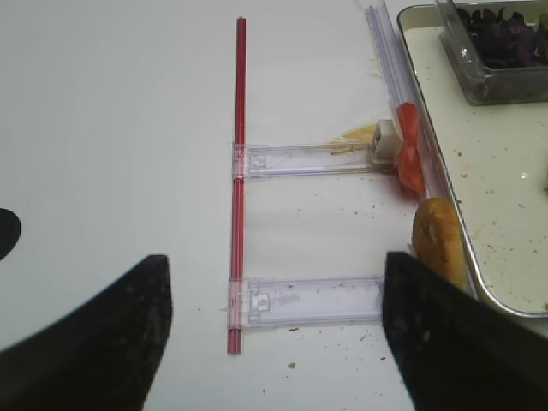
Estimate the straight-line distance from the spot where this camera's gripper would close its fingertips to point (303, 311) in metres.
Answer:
0.220

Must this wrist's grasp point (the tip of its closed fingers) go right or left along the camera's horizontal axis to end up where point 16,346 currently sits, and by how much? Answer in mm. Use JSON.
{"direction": "left", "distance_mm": 45}

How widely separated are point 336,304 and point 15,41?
1.643 feet

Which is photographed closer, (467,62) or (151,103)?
(467,62)

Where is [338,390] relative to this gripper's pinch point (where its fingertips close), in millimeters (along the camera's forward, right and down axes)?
(177, 44, 116)

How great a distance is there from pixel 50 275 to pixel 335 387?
24.6 centimetres

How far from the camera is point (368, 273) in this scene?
34.3 cm

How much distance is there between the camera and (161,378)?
30.6cm

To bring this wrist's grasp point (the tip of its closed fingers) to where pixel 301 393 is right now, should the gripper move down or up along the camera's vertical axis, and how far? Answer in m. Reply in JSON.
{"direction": "down", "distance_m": 0.118}

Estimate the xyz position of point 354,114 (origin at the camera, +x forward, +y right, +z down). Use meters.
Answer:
(0.441, 0.083, -0.075)

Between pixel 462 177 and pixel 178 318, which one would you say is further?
pixel 462 177

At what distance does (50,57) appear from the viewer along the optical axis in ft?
1.663

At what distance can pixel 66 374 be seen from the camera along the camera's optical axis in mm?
64

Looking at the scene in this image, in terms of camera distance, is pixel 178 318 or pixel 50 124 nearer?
pixel 178 318

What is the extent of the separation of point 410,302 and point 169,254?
0.288 m

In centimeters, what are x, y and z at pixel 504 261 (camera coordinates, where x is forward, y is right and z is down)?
(34.3, 18.6, 6.1)

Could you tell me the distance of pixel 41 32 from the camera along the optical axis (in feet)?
1.754

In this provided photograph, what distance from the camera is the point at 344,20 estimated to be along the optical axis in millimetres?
527

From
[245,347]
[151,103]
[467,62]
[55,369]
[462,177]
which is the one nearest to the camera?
[55,369]

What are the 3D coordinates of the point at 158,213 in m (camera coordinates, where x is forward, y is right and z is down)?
(0.382, -0.106, 0.025)

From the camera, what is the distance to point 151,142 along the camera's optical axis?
0.429 meters

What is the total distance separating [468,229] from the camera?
0.360 metres

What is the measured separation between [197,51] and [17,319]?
1.099 ft

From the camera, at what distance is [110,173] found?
1.341 feet

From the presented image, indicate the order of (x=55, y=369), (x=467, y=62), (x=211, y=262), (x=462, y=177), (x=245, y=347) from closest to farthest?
(x=55, y=369)
(x=245, y=347)
(x=211, y=262)
(x=462, y=177)
(x=467, y=62)

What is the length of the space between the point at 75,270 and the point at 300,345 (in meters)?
0.196

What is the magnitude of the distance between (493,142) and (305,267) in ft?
0.742
